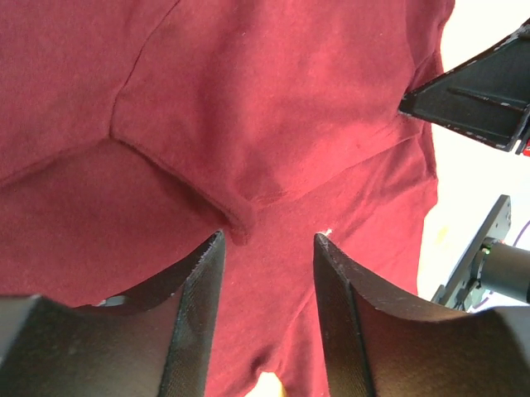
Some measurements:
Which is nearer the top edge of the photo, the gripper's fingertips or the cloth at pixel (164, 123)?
the cloth at pixel (164, 123)
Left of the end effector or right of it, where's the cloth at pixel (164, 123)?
left
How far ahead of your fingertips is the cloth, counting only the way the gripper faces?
2.9 cm
